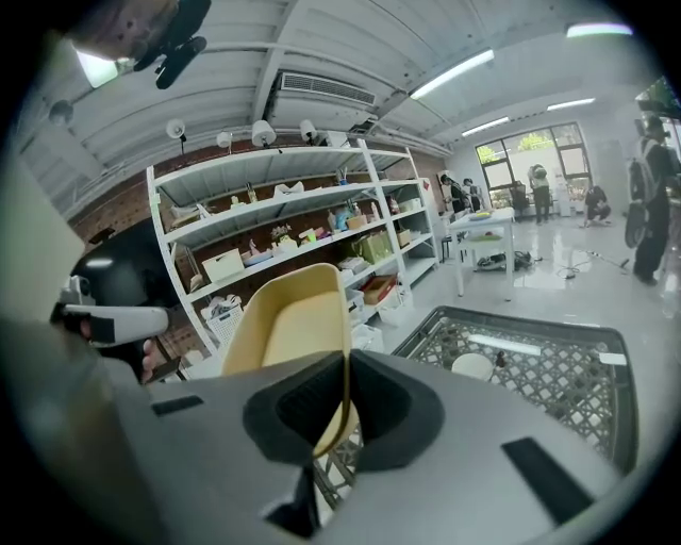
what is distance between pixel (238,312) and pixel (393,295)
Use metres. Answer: approx. 1.56 metres
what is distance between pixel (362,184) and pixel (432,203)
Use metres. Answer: approx. 1.70 metres
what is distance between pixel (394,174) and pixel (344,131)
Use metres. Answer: approx. 1.24 metres
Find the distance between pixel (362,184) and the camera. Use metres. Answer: approx. 1.56 metres
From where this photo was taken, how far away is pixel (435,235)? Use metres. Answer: approx. 2.55 metres
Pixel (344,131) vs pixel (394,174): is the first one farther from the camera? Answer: nope
